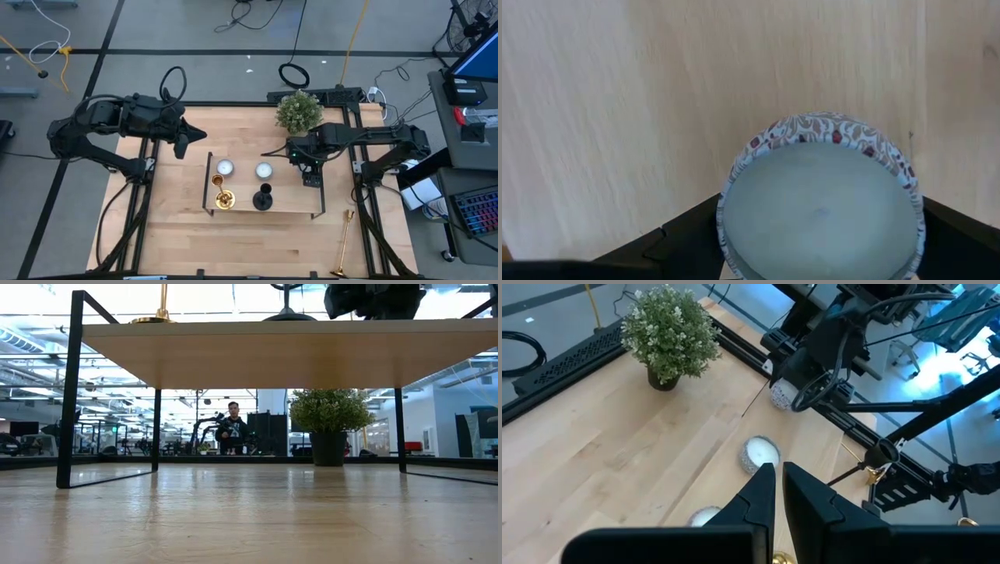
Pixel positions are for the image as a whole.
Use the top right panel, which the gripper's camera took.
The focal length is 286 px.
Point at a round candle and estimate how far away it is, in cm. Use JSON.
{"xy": [822, 221], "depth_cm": 9.3}
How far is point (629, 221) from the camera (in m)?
0.13
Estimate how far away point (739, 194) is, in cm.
9.0
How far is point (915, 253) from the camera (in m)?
0.09
